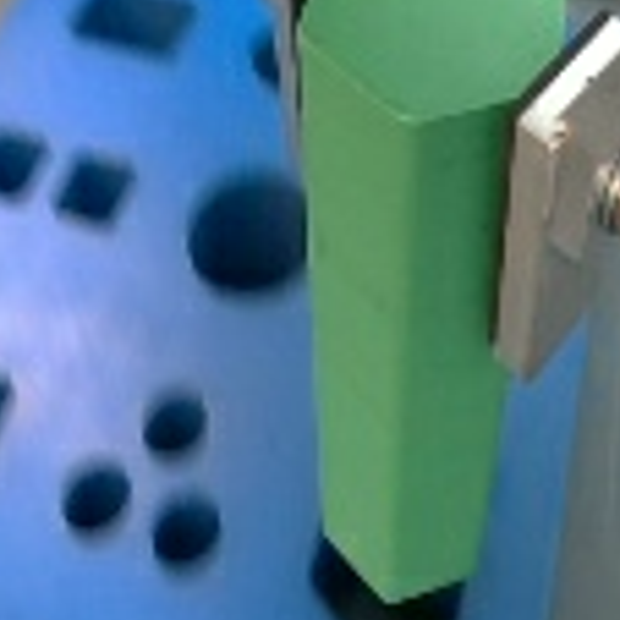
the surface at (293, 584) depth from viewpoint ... 218 mm.
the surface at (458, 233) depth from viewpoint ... 120 mm.
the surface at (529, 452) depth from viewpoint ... 235 mm.
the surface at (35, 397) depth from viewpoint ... 251 mm.
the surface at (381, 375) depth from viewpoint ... 137 mm.
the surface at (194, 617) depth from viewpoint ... 215 mm.
